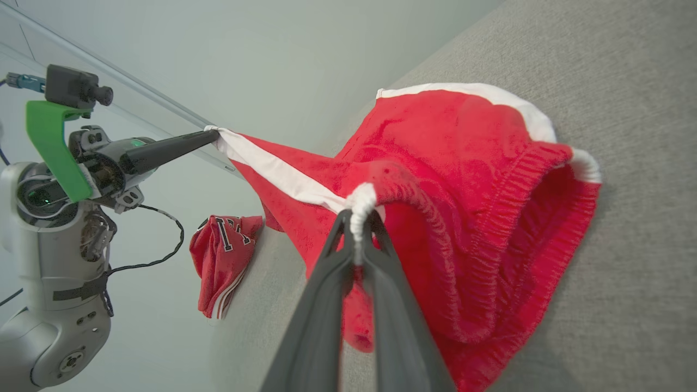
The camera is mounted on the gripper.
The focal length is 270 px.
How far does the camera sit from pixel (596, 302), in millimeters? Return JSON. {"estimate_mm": 96}
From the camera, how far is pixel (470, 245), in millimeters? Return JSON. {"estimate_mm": 118}
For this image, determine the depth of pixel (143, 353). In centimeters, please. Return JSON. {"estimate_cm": 68.8}
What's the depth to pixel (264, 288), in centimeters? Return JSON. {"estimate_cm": 35.4}
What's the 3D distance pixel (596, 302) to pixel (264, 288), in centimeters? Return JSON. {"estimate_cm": 33.8}
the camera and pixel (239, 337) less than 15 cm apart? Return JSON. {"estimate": false}
